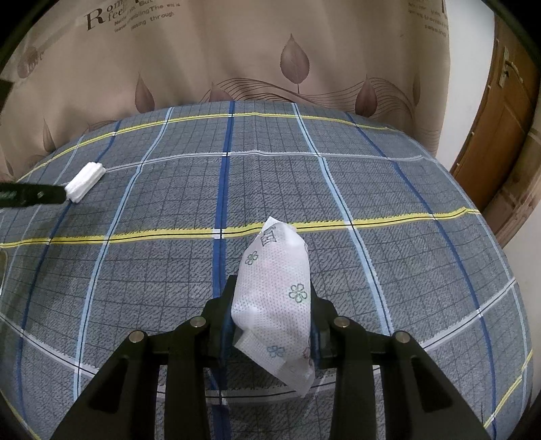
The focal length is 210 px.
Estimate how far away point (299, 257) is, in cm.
9.7
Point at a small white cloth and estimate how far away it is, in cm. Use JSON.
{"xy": [271, 298], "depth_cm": 8.3}
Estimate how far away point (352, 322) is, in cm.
7.7
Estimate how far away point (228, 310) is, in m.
0.085
